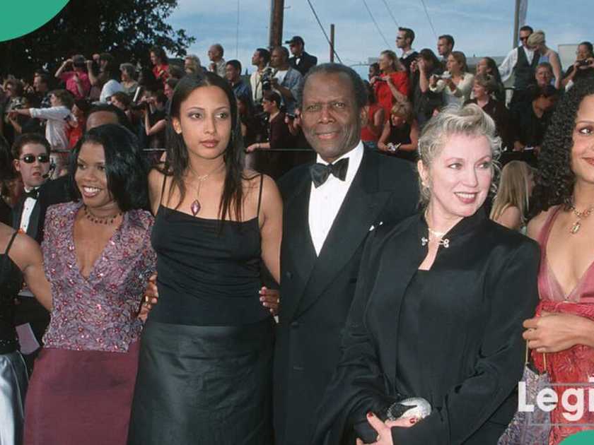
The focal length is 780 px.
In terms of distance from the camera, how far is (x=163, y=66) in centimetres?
1174

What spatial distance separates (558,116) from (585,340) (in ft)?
2.80

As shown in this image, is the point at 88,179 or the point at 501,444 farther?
the point at 88,179

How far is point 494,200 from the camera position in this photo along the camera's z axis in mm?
5704

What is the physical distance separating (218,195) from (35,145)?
224 centimetres

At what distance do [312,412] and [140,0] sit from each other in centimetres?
1814

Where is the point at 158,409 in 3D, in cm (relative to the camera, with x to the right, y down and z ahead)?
(-58, 78, 323)

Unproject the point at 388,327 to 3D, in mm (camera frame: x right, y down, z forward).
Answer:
(301, 346, 2573)

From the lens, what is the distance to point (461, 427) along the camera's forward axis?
2.40 meters

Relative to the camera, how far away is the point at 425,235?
2651 mm

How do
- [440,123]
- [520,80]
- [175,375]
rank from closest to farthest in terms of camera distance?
[440,123], [175,375], [520,80]

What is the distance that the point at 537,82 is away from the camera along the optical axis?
8803 mm

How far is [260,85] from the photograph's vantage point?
34.8 ft

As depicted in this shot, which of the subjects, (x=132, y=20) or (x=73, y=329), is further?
(x=132, y=20)

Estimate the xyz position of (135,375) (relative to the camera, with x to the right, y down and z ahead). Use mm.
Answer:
(-712, 674, 3423)

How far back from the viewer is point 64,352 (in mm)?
3339

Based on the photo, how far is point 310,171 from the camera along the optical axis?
3.51 m

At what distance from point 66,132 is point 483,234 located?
27.9 ft

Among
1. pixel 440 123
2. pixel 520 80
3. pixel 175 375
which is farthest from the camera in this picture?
pixel 520 80

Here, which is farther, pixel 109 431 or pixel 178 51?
pixel 178 51

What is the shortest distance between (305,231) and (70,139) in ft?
24.1

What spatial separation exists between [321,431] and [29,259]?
1.63 m

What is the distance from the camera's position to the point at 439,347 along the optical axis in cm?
248
